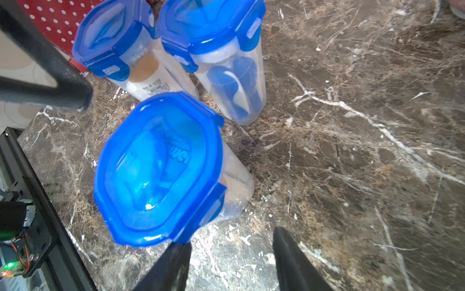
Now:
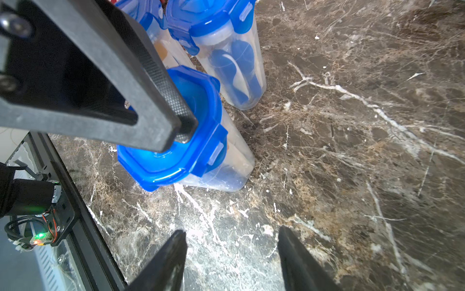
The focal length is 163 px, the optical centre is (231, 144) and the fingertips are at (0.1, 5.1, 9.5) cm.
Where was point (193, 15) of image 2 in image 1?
[191, 28]
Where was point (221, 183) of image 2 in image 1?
[219, 218]
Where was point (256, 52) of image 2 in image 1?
[258, 67]
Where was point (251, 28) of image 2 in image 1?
[258, 44]
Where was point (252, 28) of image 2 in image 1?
[258, 44]
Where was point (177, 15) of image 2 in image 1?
[173, 27]
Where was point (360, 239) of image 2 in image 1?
[370, 270]
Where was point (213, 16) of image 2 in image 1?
[216, 33]
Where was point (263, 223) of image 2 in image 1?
[266, 251]
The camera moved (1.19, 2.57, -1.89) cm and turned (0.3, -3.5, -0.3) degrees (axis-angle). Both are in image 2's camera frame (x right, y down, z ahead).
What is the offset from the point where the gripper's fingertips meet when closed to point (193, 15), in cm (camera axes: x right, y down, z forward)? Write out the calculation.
In image 1: (191, 28)
Lens distortion: small, but non-square pixels can throw off triangulation
Depth ~ 14.3 cm
Right of the camera ~ -3.4 cm
Down from the camera ~ -10.6 cm
From the fingertips = (right, down, depth) - fingertips = (-3.4, -10.6, 14.3) - (0.1, 5.1, 9.5) = (-3.5, -15.7, 4.8) cm
Is that point where the fingertips would close? no
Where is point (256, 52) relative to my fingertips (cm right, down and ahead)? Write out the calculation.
In image 1: (258, 67)
Lens distortion: small
Without the rotation = (258, 67) rotated by (-0.3, 3.5, 0.3) degrees = (269, 67)
Parallax in y = 67 - 52 = 15 px
Pixels from centre = 67 - 144 = -77 px
Depth = (focal length * move down - pixels from centre * move ahead) / parallax = (163 * 2.57 - (-77) * (-1.89)) / 15 = (418.91 - 145.53) / 15 = 273.38 / 15 = 18.2 cm
Right of the camera ~ 2.7 cm
Down from the camera ~ -9.6 cm
From the fingertips = (right, down, depth) - fingertips = (2.7, -9.6, 18.2) - (0.1, 5.1, 9.5) = (2.6, -14.7, 8.7) cm
Is that point where the fingertips would close? no
